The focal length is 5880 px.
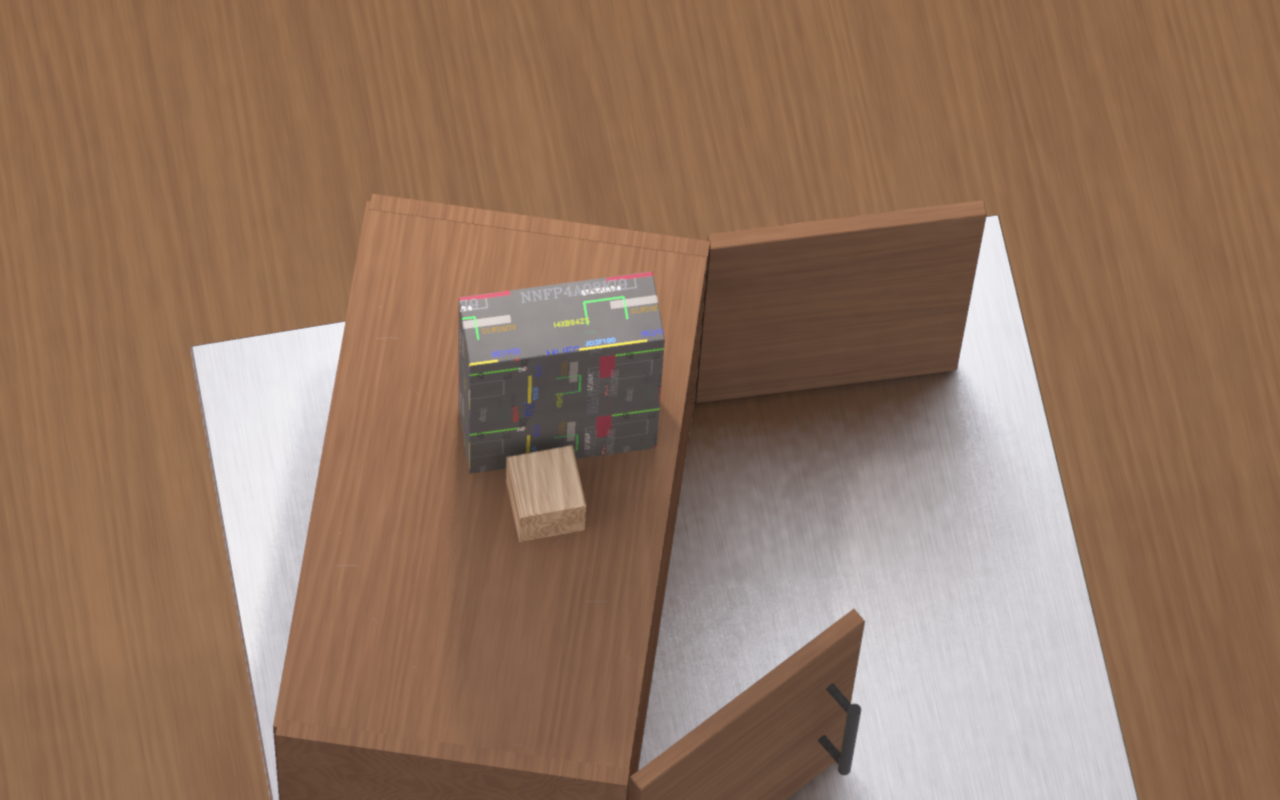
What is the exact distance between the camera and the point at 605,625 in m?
4.59

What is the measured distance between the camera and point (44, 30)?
6.00 metres

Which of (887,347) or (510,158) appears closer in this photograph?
(887,347)

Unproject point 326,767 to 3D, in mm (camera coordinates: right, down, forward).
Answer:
(-245, 287, 4598)

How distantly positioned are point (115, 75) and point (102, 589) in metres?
0.56

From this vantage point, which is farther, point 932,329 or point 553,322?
point 932,329

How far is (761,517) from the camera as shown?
4970mm

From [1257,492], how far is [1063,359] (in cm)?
23.6

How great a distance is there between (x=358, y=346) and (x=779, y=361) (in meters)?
0.44

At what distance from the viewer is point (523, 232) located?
15.506 ft

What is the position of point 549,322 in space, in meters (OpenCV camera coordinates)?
(-0.069, -0.059, 4.465)

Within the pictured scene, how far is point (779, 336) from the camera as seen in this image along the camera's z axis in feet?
16.09

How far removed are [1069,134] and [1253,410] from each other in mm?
351

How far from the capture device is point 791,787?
190.82 inches

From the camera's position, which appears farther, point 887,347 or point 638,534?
point 887,347

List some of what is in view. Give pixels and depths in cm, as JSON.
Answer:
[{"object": "cube", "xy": [545, 493], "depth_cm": 457.9}]

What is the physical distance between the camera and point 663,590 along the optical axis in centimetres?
492.6

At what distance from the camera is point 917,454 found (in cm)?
499.7
